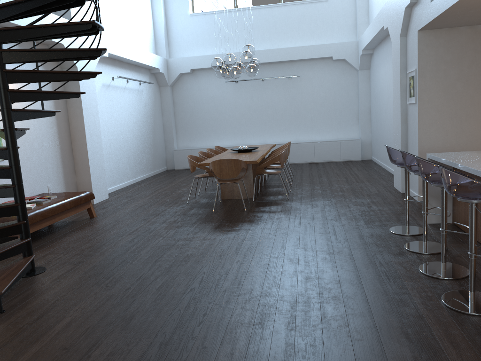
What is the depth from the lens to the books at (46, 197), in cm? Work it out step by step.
Edges: (36, 198), (57, 197)
True size across the line of sight ≈ 30.6 cm
Apparent size = √((57 − 36)² + (198 − 197)²) = 21 px
Focal length ≈ 420 px
Depth = focal length × true size ÷ apparent size = 420 × 30.6 ÷ 21 = 612.0 cm
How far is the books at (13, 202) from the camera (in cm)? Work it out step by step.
Edges: (3, 202), (27, 200)
True size across the line of sight ≈ 33.6 cm
Apparent size = √((27 − 3)² + (202 − 200)²) = 24 px
Depth = focal length × true size ÷ apparent size = 420 × 33.6 ÷ 24 = 588.0 cm
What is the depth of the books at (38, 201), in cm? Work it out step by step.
Edges: (27, 201), (50, 201)
True size across the line of sight ≈ 32.2 cm
Apparent size = 50 − 27 = 23 px
Depth = focal length × true size ÷ apparent size = 420 × 32.2 ÷ 23 = 588.0 cm
